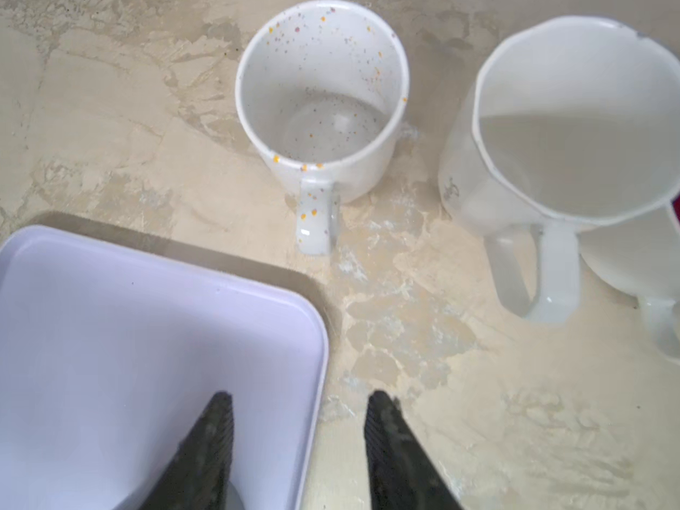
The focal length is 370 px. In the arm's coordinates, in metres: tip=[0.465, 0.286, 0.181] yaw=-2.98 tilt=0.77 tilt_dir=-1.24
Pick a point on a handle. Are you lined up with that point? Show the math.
Handle: at (555, 300)
Spot straight below the gripper: (333, 360)
Error right in the image ≈ 0.095 m
Error up in the image ≈ 0.029 m
Image right, in the arm's axes = (cos(yaw), sin(yaw)) = (cos(-2.98), sin(-2.98)) = (-0.987, -0.161)
Image up, in the arm's axes = (-sin(yaw), cos(yaw)) = (0.161, -0.987)
Move = error right × image right + error up × image up = 0.095 × (-0.987, -0.161) + 0.029 × (0.161, -0.987) = (-0.089, -0.044) m
Goal = tip + move = (0.465, 0.286) + (-0.089, -0.044) = (0.376, 0.242) m
Distance to move = √((-0.089)² + (-0.044)²) = 0.099 m
Lined up (within 0.02 m)? 0.099 ≥ 0.02, so no
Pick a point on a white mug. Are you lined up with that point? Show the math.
White mug: at (321, 91)
Spot straight below the gripper: (333, 360)
Error right in the image ≈ -0.001 m
Error up in the image ≈ 0.175 m
Image right, in the arm's axes = (cos(yaw), sin(yaw)) = (cos(-2.98), sin(-2.98)) = (-0.987, -0.161)
Image up, in the arm's axes = (-sin(yaw), cos(yaw)) = (0.161, -0.987)
Move = error right × image right + error up × image up = -0.001 × (-0.987, -0.161) + 0.175 × (0.161, -0.987) = (0.029, -0.173) m
Goal = tip + move = (0.465, 0.286) + (0.029, -0.173) = (0.494, 0.113) m
Distance to move = √(0.029² + (-0.173)²) = 0.175 m
Lined up (within 0.02 m)? 0.175 ≥ 0.02, so no
